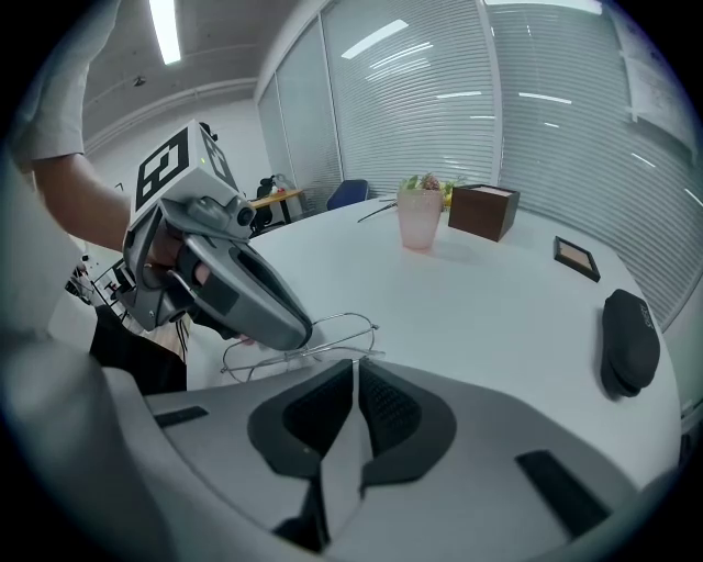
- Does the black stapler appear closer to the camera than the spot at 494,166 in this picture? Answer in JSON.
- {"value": null}
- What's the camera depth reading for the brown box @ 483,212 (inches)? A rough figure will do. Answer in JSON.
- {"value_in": 11}
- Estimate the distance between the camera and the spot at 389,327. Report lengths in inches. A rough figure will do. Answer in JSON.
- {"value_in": 7}
